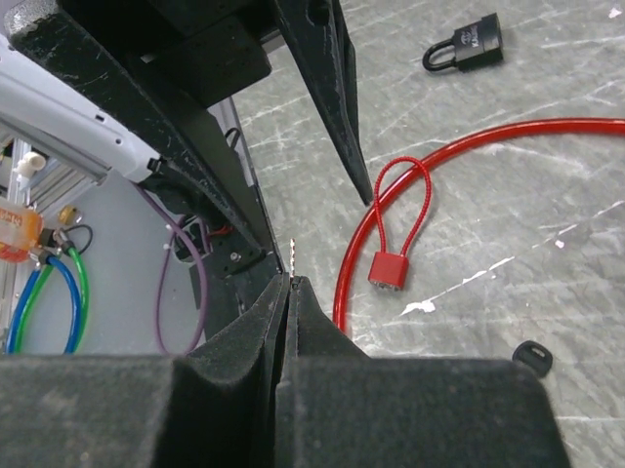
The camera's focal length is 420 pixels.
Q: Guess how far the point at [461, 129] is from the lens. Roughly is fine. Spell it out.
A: forty-six centimetres
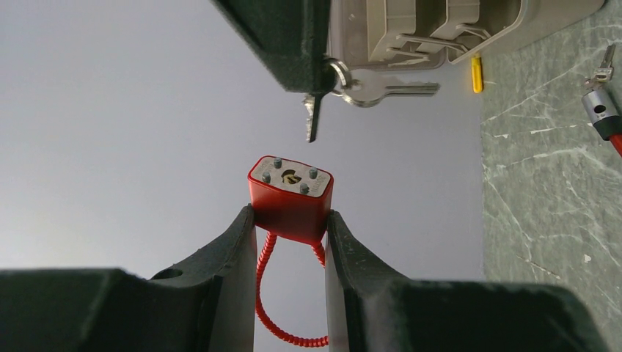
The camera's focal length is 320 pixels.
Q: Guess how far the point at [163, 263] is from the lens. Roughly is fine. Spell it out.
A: seventy centimetres
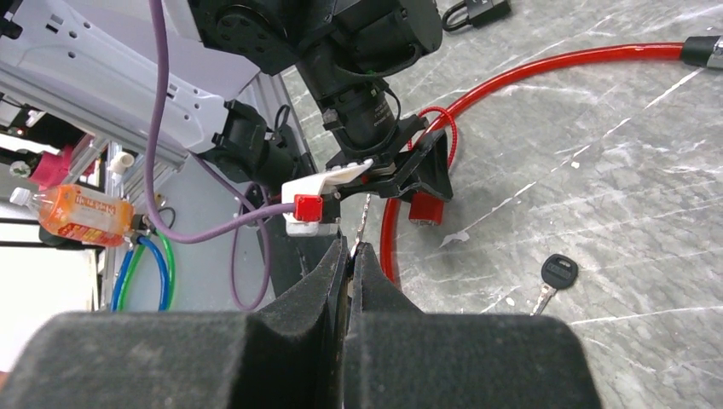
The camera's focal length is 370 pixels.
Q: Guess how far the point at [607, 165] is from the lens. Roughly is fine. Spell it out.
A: thirty-three centimetres
